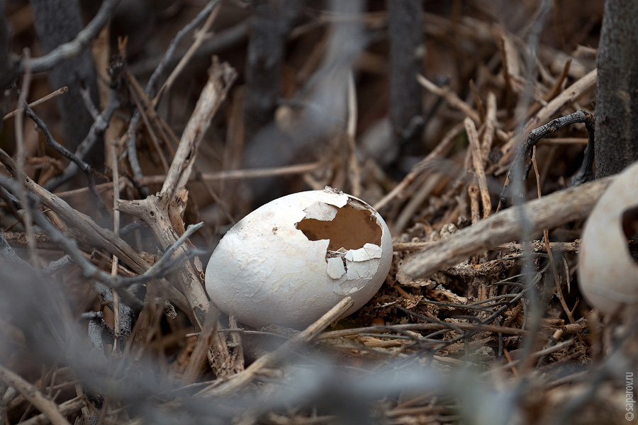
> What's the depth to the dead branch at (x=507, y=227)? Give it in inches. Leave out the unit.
8.7
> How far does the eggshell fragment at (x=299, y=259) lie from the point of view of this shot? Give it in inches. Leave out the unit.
10.2
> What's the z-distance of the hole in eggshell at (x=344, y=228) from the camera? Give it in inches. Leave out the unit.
11.6
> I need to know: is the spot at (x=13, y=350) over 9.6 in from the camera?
yes
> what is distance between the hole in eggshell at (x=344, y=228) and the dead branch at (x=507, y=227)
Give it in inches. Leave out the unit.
3.4
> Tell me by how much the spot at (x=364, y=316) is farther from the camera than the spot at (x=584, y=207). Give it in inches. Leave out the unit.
2.3
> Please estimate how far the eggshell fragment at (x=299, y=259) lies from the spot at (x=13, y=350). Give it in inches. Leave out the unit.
5.7
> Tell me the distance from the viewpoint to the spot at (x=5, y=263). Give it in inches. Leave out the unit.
10.4
